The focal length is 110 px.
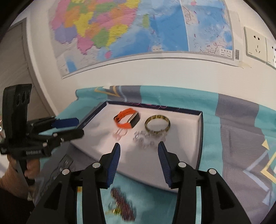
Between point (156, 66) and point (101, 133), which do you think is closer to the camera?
point (101, 133)

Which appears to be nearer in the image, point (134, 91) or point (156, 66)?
point (156, 66)

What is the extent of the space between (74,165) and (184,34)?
43.1cm

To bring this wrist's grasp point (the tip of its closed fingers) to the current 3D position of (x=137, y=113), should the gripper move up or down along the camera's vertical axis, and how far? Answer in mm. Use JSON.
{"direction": "up", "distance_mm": 51}

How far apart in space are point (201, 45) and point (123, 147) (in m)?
0.321

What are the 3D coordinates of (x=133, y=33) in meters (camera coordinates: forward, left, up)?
(0.244, 0.015, 0.259)

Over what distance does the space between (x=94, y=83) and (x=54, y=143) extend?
1.363 feet

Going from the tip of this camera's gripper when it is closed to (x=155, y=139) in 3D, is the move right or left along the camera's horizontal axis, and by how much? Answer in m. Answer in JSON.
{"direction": "right", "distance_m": 0.034}

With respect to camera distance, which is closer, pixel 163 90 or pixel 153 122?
pixel 153 122

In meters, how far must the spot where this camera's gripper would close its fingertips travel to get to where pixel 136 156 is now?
0.081

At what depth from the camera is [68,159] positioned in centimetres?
22.0

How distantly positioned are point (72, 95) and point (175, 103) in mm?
690

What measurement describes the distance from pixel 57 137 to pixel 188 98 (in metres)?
0.324

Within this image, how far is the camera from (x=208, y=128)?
0.683 ft

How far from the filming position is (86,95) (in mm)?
504

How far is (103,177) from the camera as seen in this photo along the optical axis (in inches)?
2.59

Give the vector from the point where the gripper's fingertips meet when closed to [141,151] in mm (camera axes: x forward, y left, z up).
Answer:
(77, -5, -30)

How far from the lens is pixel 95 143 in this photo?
0.803 ft

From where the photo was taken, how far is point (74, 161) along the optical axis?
0.213m

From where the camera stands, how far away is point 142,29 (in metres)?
0.224

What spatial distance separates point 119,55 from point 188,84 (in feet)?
0.811

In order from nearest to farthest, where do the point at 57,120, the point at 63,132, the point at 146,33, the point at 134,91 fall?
the point at 63,132 → the point at 57,120 → the point at 146,33 → the point at 134,91

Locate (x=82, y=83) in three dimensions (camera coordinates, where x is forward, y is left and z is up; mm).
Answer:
(501, 309, 200)

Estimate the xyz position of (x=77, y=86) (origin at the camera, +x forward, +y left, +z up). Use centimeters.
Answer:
(54.8, 37.4, 19.8)

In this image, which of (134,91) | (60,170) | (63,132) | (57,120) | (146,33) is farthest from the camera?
(134,91)

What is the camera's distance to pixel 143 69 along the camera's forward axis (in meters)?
0.318

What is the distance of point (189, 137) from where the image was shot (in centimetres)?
20.8
